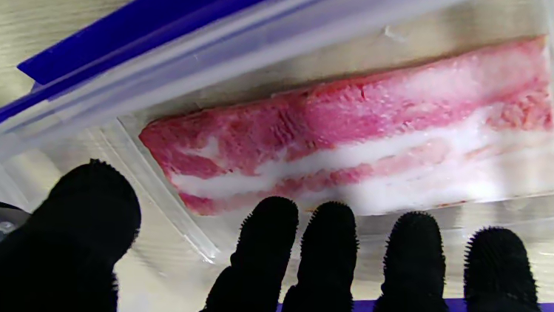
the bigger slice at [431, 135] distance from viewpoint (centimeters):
13.1
